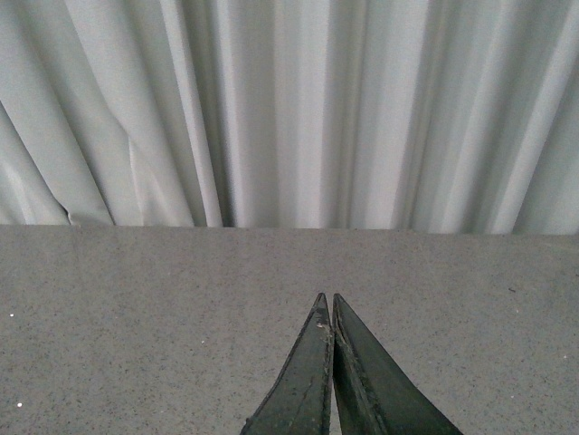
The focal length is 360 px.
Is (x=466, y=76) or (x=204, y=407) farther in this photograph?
(x=466, y=76)

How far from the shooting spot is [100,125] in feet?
1.97

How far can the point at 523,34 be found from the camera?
51.2cm

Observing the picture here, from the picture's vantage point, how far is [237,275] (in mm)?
553

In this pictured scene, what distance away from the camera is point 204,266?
572 millimetres

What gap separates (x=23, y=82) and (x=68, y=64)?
6.8 centimetres

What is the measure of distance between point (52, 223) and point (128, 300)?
1.000 ft

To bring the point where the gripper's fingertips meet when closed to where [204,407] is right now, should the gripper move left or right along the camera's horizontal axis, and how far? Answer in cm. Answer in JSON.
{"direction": "left", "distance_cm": 9.6}

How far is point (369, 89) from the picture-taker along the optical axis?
57.7 centimetres

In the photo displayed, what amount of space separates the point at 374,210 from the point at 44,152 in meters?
0.58

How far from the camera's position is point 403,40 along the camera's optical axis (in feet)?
1.68

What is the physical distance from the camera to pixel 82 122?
60.0 cm

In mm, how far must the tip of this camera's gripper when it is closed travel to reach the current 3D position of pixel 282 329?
378

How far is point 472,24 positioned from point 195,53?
41.2 cm

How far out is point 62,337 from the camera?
450 millimetres

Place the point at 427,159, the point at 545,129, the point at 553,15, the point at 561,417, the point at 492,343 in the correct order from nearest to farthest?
the point at 561,417 < the point at 492,343 < the point at 553,15 < the point at 545,129 < the point at 427,159

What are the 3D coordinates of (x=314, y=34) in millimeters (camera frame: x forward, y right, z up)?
(515, 35, 268)

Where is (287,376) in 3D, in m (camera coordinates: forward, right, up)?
(0.068, -0.001, -0.029)

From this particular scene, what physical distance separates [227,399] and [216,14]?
49.5 centimetres

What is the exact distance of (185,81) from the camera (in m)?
0.54

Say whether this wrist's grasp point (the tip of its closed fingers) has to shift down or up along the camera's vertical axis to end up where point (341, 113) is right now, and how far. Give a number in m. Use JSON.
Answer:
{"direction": "up", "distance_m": 0.200}

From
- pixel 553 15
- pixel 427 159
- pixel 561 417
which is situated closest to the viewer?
pixel 561 417

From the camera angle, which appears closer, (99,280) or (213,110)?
(99,280)

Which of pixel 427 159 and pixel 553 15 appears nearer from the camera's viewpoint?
pixel 553 15

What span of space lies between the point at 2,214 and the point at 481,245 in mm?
885

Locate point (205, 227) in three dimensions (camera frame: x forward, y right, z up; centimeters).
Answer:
(71.3, -16.6, -1.0)

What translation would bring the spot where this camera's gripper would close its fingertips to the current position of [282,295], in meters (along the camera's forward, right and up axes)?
(0.413, -0.018, -0.083)
